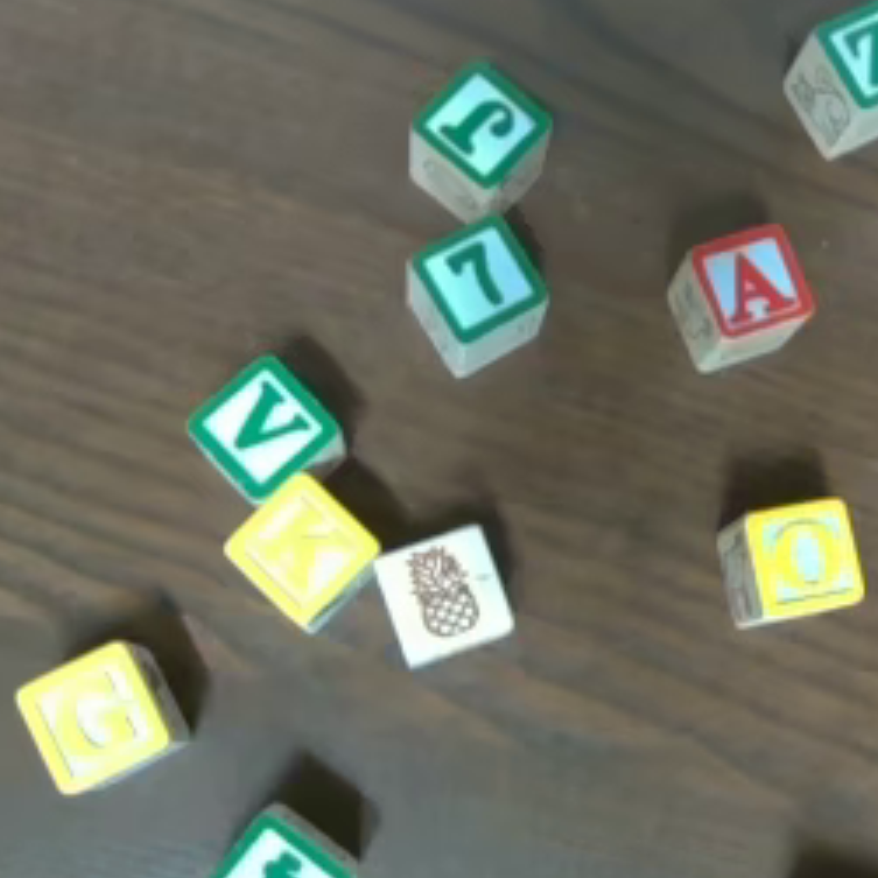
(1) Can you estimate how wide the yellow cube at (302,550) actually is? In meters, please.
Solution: Approximately 0.033 m.
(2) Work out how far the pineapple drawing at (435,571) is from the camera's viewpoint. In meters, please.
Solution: Depth: 0.301 m.
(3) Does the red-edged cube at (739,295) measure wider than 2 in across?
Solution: No.
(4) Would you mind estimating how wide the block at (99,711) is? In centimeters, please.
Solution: It measures about 3.4 cm.
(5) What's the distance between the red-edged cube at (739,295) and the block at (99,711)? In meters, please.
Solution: Estimated: 0.206 m.
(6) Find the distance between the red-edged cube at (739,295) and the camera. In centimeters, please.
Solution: Its depth is about 32.1 cm.
